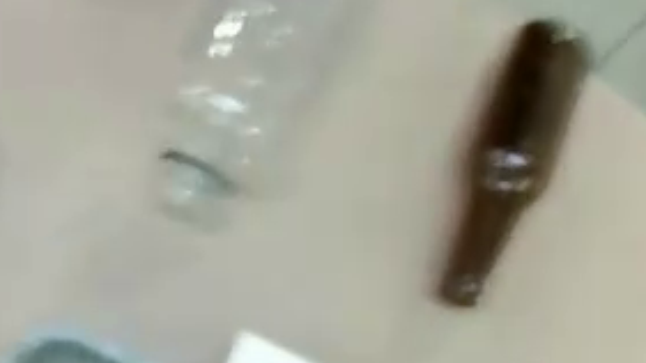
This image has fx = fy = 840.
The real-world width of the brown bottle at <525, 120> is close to 4.9 cm.
